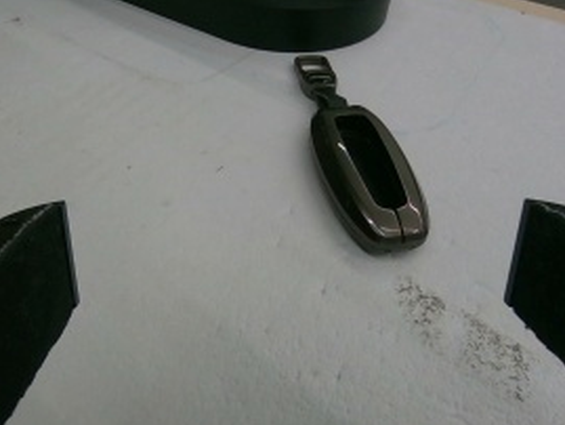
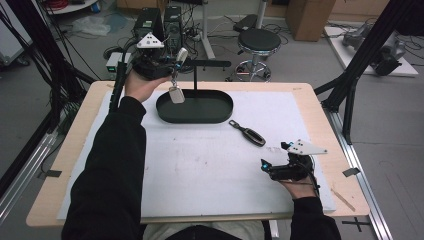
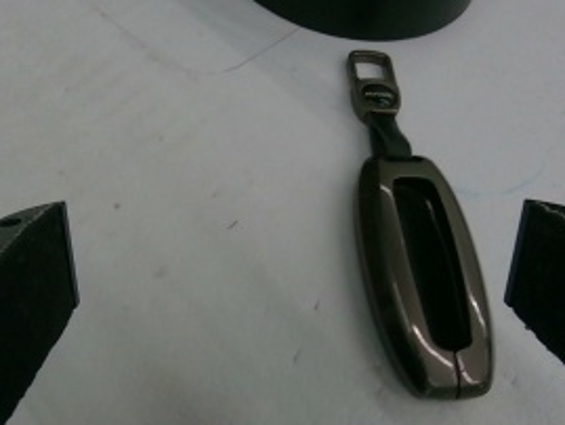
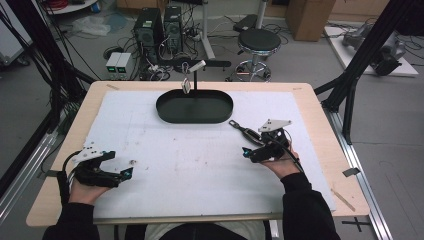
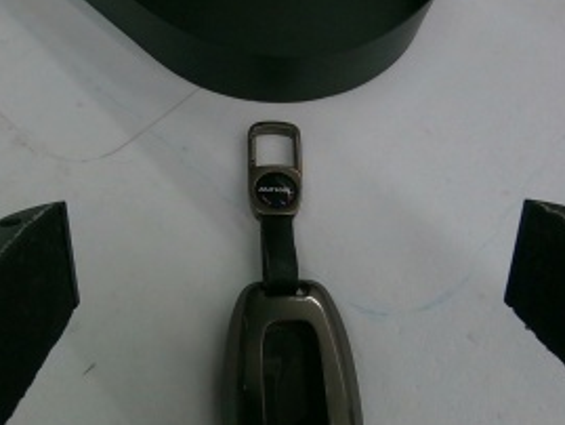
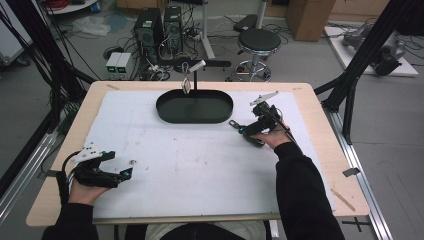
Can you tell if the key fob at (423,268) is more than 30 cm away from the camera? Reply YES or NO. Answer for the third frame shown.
NO.
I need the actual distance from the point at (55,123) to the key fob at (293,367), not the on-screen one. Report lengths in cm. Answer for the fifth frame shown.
They're about 13.2 cm apart.
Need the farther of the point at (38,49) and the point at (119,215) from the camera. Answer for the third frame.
It would be the point at (38,49).
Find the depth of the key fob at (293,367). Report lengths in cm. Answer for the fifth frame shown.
Roughly 14.0 cm.
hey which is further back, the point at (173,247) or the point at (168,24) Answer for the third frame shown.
It's the point at (168,24).
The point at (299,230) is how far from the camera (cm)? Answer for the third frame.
The depth is 17.4 cm.
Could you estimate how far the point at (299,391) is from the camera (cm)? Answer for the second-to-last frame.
Roughly 13.7 cm from the viewpoint.
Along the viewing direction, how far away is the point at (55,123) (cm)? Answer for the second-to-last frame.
About 17.8 cm from the camera.
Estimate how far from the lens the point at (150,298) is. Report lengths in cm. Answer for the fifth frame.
Maybe 15.6 cm.
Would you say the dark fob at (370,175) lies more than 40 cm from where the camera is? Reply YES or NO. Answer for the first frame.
NO.
